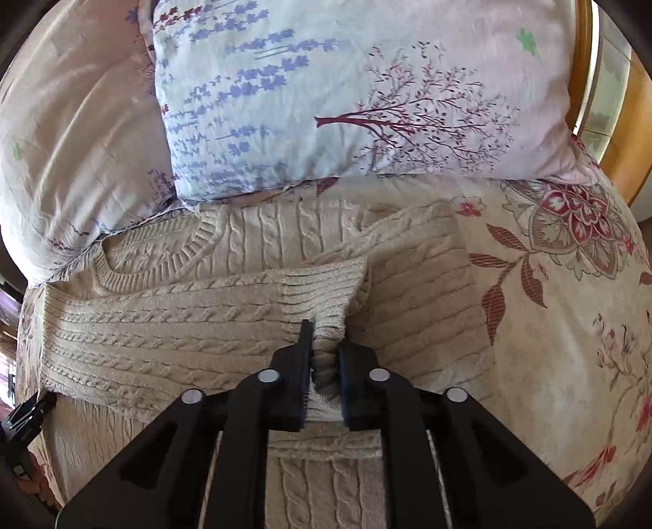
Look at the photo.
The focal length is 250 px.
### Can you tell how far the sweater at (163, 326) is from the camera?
Around 14.9 centimetres

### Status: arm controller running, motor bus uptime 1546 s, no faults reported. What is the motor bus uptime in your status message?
1546 s

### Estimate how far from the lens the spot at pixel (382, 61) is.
Around 10.8 centimetres

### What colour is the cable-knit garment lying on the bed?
The cable-knit garment is beige.

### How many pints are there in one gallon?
There are eight pints in one gallon.

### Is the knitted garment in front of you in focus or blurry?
Focused

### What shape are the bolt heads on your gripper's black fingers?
The bolt heads are round.

